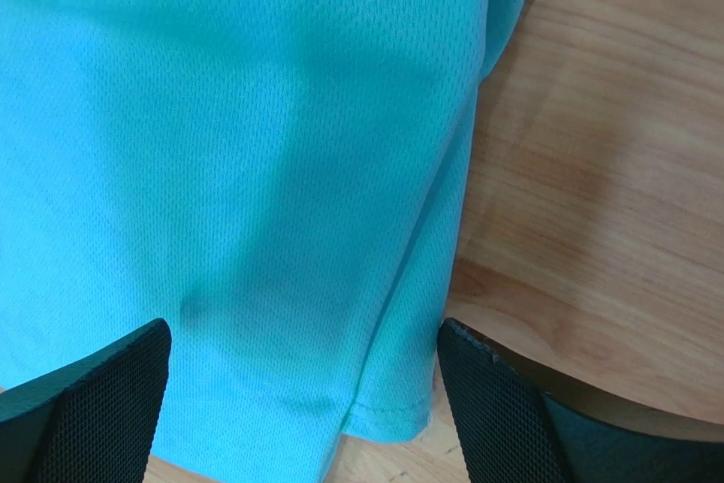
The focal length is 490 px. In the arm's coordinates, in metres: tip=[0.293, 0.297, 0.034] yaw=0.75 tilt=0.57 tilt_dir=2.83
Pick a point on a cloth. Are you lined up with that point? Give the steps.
Cloth: at (179, 160)
Going straight down, the gripper lands at: (311, 316)
Error right in the image ≈ -0.039 m
Error up in the image ≈ 0.047 m
Image right, in the arm's axes = (cos(yaw), sin(yaw)) = (cos(0.75), sin(0.75)) = (0.732, 0.682)
Image up, in the arm's axes = (-sin(yaw), cos(yaw)) = (-0.682, 0.732)
Move = error right * image right + error up * image up = -0.039 * (0.732, 0.682) + 0.047 * (-0.682, 0.732) = (-0.061, 0.008) m
Target = tip + move = (0.293, 0.297) + (-0.061, 0.008) = (0.232, 0.305) m
Length of the move = sqrt((-0.061)^2 + 0.008^2) = 0.062 m
Lined up (within 0.02 m)? 0.062 >= 0.02, so no
